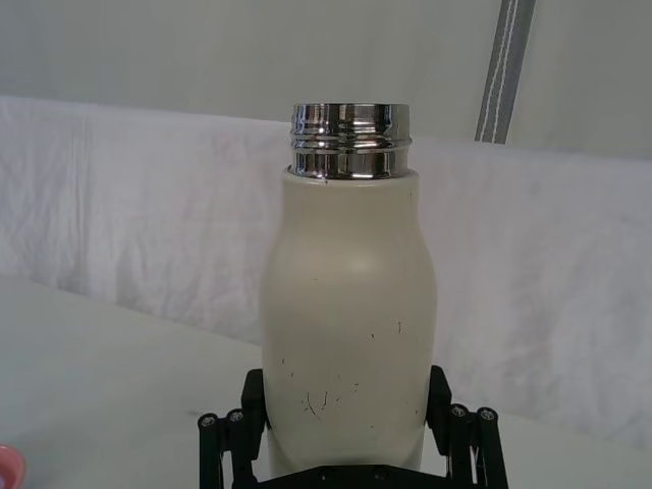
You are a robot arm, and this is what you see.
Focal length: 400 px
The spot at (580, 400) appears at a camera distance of 49.6 centimetres.
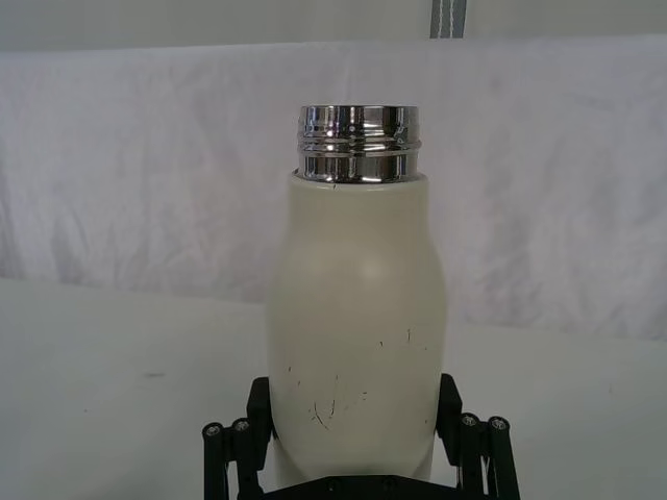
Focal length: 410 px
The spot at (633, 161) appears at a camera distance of 43.4 centimetres.
